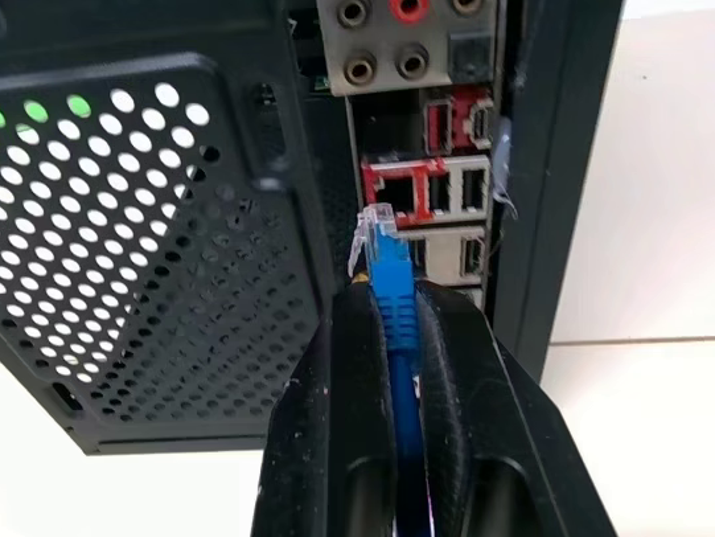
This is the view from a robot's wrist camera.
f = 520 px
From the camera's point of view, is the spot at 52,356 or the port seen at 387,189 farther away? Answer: spot at 52,356
